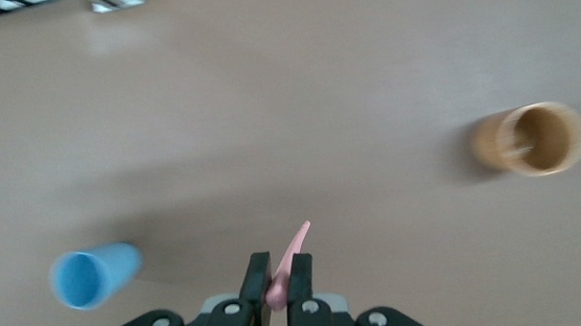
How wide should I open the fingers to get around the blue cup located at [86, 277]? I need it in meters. 0.076 meters
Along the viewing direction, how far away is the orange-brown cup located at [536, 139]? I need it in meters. 0.530 meters
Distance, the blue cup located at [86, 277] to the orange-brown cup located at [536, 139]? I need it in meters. 0.668 meters
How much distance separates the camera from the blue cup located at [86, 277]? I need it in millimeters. 596 millimeters
